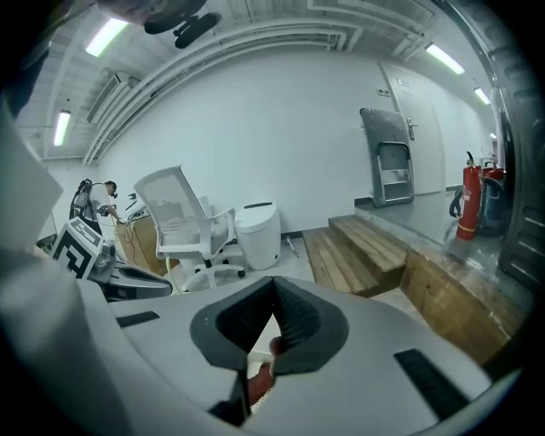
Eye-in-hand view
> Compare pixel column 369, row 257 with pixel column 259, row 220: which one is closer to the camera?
Of pixel column 259, row 220 and pixel column 369, row 257, the one nearer the lens is pixel column 369, row 257.
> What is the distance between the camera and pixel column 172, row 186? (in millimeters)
From where the picture was taken, pixel column 172, row 186 is about 559 mm away.
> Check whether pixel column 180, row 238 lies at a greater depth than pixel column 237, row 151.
no
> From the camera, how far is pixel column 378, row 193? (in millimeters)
Pixel column 378, row 193 lies at roughly 1152 mm from the camera.
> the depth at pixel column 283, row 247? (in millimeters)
From where the picture was taken, pixel column 283, row 247 is about 1421 mm away.
